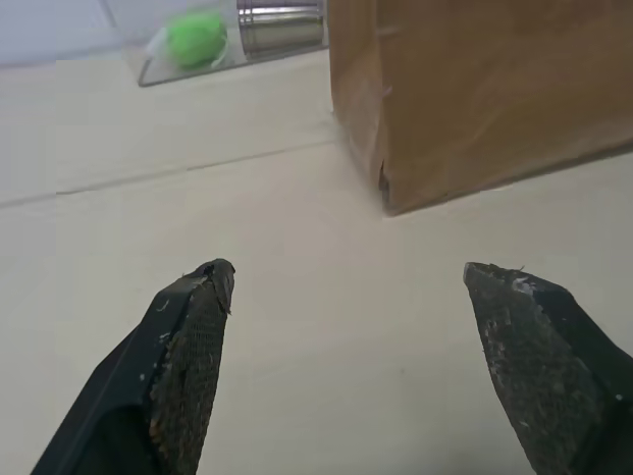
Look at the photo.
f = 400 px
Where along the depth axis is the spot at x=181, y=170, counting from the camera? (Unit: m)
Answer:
around 0.270 m
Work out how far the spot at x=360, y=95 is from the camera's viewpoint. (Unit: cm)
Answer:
around 20.5 cm
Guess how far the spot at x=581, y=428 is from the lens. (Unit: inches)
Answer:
around 2.4 in
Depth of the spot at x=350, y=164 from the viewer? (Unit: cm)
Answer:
around 24.8 cm
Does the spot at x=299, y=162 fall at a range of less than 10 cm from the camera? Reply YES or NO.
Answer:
NO
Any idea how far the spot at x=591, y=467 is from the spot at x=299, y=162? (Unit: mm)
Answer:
around 221 mm
